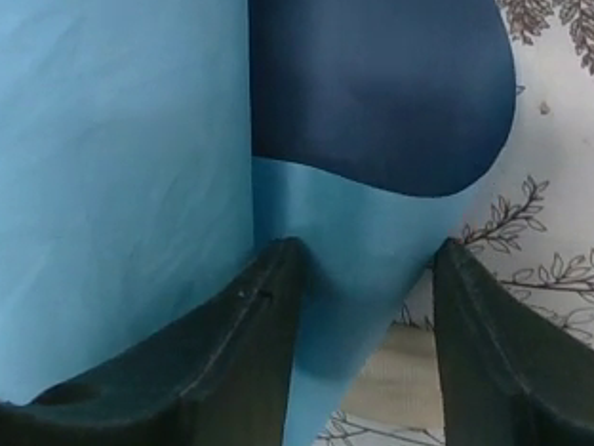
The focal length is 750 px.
Which is closer to where the photo was taken from, the spot at pixel (x=117, y=105) or the spot at pixel (x=414, y=2)? Format: JSON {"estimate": "spot at pixel (x=117, y=105)"}
Guess how far the spot at pixel (x=238, y=197) is from the lens. Report lengths in cm. Format: JSON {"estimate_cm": 13.5}
The spot at pixel (x=275, y=445): more than 25 centimetres from the lens or not? Format: JSON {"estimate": false}
How far apart are the spot at pixel (x=414, y=2) and the spot at pixel (x=543, y=323) in real space, point to point? Report lengths in cm. Format: JSON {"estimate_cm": 6.3}
Tell me the distance from the camera to the spot at pixel (x=543, y=323). Report lengths in cm. Format: JSON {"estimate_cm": 9.8}
quick check: the spot at pixel (x=217, y=252) or the spot at pixel (x=56, y=88) closer to cam? Format: JSON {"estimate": "spot at pixel (x=56, y=88)"}
